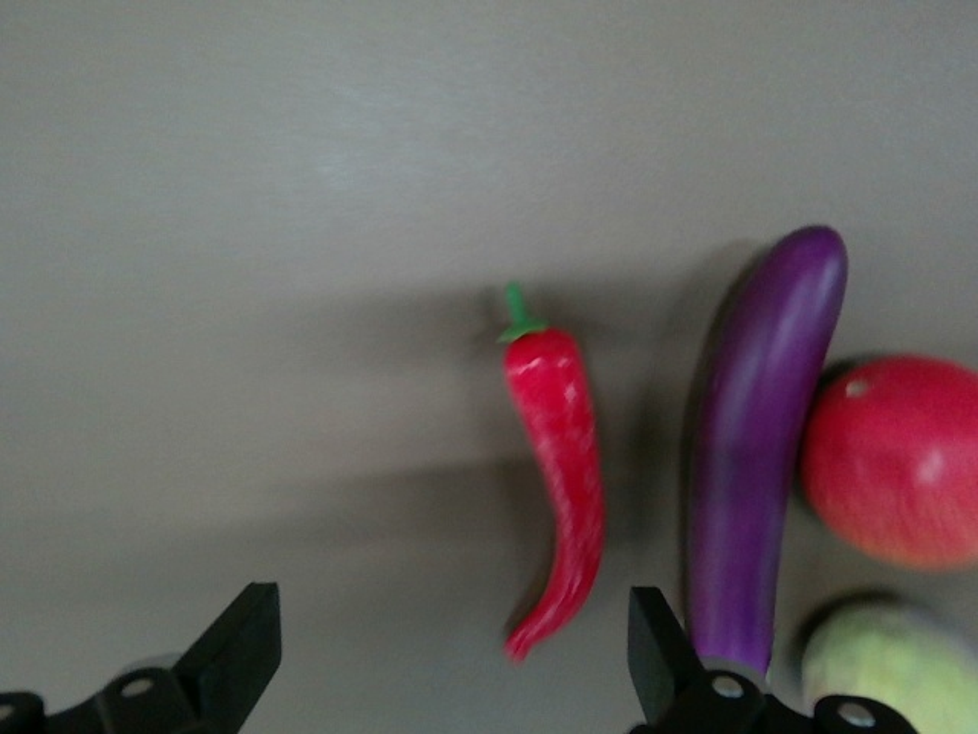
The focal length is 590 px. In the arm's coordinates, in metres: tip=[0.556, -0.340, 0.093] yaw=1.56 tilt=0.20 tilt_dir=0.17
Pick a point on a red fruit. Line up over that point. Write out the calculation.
Red fruit: at (891, 431)
Where the gripper would land: (461, 453)
Error right in the picture ≈ 0.160 m
Error up in the picture ≈ 0.022 m
Picture right, in the arm's axes = (cos(yaw), sin(yaw)) = (cos(1.56), sin(1.56)) = (0.011, 1.000)
Picture up, in the arm's axes = (-sin(yaw), cos(yaw)) = (-1.000, 0.011)
Move = error right × picture right + error up × picture up = 0.160 × (0.011, 1.000) + 0.022 × (-1.000, 0.011) = (-0.020, 0.160) m
Target = tip + move = (0.556, -0.340) + (-0.020, 0.160) = (0.536, -0.180) m
Distance to move = √((-0.020)² + 0.160²) = 0.161 m
Lined up already (within 0.02 m)? 0.161 ≥ 0.02, so no
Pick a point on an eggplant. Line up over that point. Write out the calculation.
Eggplant: at (775, 329)
Where the gripper would land: (461, 453)
Error right in the picture ≈ 0.120 m
Error up in the picture ≈ 0.057 m
Picture right, in the arm's axes = (cos(yaw), sin(yaw)) = (cos(1.56), sin(1.56)) = (0.011, 1.000)
Picture up, in the arm's axes = (-sin(yaw), cos(yaw)) = (-1.000, 0.011)
Move = error right × picture right + error up × picture up = 0.120 × (0.011, 1.000) + 0.057 × (-1.000, 0.011) = (-0.056, 0.121) m
Target = tip + move = (0.556, -0.340) + (-0.056, 0.121) = (0.500, -0.219) m
Distance to move = √((-0.056)² + 0.121²) = 0.133 m
Lined up already (within 0.02 m)? 0.133 ≥ 0.02, so no
